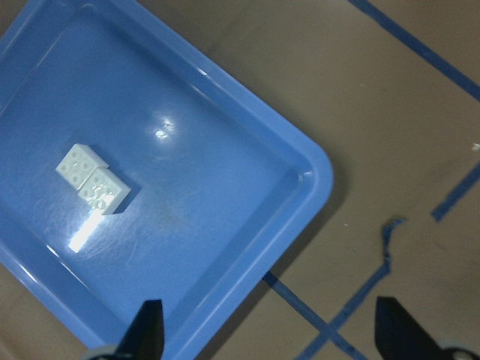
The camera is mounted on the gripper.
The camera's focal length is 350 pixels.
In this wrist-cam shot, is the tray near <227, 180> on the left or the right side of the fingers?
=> left
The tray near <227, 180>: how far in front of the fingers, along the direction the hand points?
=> 16.8 cm
